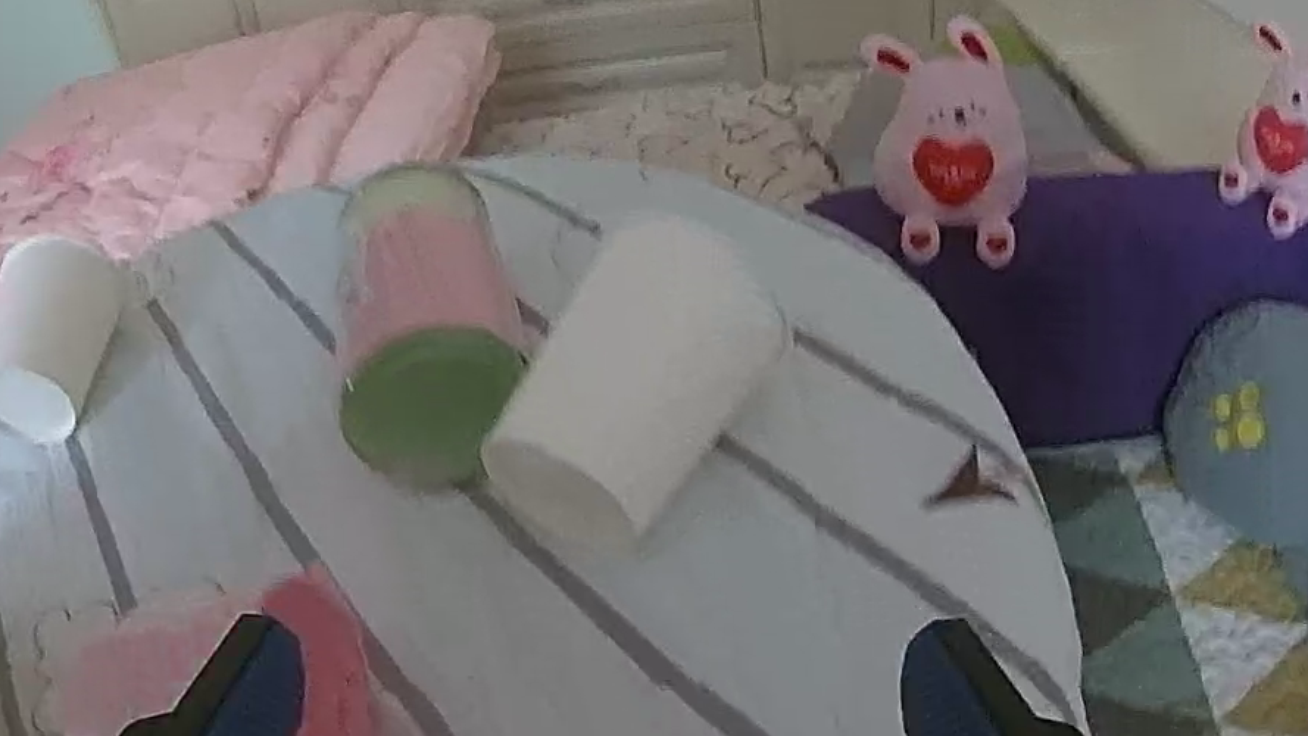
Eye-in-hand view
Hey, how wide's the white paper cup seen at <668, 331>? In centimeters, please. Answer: 5.8 cm
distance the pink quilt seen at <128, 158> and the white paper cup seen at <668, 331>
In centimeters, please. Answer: 116.7 cm
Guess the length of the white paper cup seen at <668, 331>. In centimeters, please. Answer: 10.3 cm
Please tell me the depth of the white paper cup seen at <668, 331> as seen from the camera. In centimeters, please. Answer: 26.0 cm
